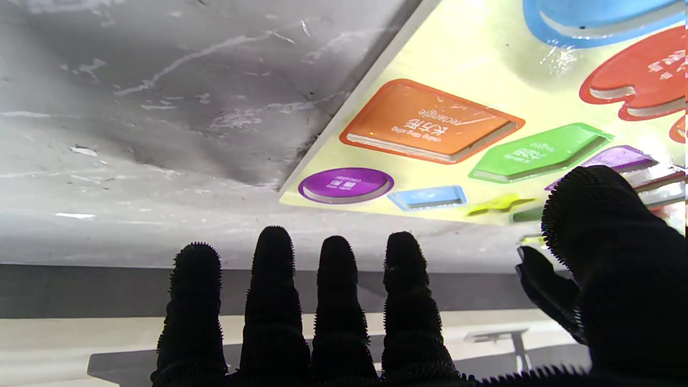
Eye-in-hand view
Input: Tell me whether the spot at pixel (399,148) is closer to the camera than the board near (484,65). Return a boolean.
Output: false
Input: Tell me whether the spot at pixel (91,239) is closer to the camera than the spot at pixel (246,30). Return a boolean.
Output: false
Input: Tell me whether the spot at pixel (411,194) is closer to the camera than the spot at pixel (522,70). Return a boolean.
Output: false
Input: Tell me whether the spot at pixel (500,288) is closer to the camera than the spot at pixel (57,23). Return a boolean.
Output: false
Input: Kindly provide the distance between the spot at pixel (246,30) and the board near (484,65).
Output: Just about 6.3 cm.
